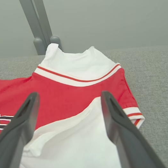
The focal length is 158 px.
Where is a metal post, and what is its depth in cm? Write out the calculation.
Pixel: (34, 11)
Opposite edges: (24, 13), (44, 5)
Apparent size = sqrt((44 - 24)^2 + (13 - 5)^2) = 22 px
Actual size ≈ 7.6 cm
Distance from the camera = focal length * actual size / apparent size = 158 * 7.6 / 22 = 54.6 cm
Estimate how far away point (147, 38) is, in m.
0.566
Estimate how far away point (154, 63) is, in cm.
27.0
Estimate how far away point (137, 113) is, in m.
0.197
